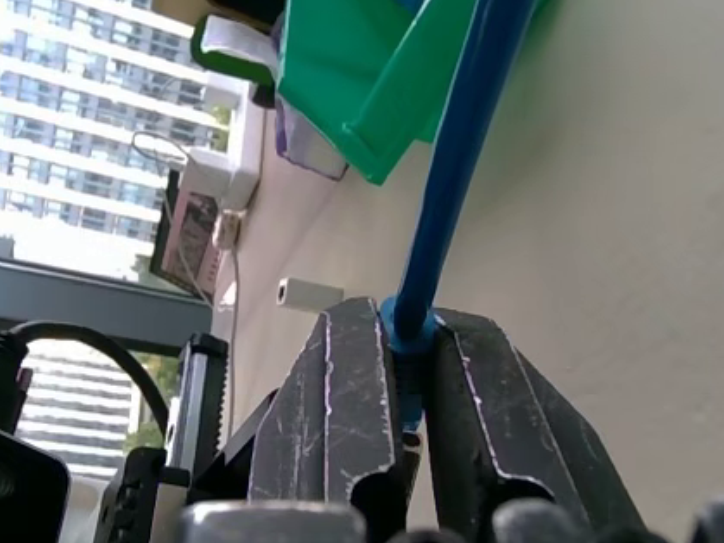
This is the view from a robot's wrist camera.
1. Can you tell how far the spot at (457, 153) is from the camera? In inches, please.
2.9
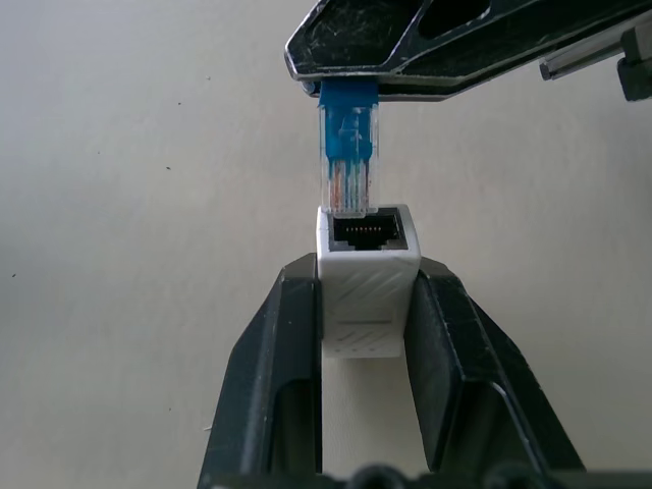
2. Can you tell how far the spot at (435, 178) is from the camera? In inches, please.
5.2
